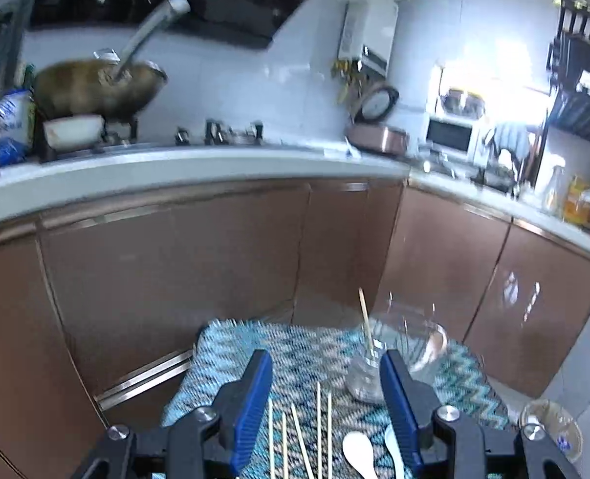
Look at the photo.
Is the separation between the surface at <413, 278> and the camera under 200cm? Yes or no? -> yes
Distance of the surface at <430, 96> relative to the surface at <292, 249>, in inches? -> They're about 55.2in apart.
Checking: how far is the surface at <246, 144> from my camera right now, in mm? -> Somewhere near 730mm.
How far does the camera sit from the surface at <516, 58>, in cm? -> Around 110.6cm.
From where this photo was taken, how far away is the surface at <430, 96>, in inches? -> It's 58.7in away.
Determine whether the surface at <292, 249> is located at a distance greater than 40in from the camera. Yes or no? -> no
